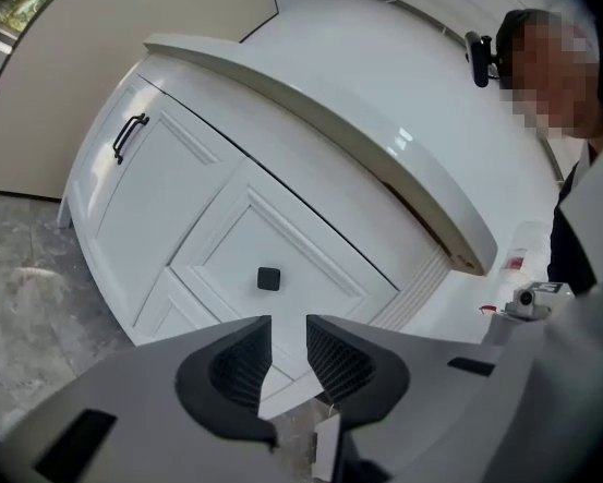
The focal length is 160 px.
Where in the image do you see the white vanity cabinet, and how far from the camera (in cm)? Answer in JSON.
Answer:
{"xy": [191, 178], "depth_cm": 21.3}

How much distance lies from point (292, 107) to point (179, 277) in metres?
0.31

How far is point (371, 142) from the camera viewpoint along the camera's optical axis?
16.0cm

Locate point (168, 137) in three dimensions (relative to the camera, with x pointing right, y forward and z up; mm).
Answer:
(-240, 212, 189)

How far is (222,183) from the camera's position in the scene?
0.21 m

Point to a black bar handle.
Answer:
(129, 136)

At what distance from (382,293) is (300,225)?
0.476ft

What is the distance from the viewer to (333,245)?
0.681ft

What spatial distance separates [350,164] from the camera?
0.20m

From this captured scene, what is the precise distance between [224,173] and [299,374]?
328 mm

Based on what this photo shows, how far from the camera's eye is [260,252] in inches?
8.37

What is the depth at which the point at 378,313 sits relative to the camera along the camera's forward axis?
209mm

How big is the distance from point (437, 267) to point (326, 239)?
17.4cm

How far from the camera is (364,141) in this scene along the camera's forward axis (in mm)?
166

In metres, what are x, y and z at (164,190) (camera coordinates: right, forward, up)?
(-0.231, 0.216, 0.086)

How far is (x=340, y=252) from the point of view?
0.21m

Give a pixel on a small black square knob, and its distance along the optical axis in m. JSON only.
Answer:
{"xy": [268, 278], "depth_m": 0.208}
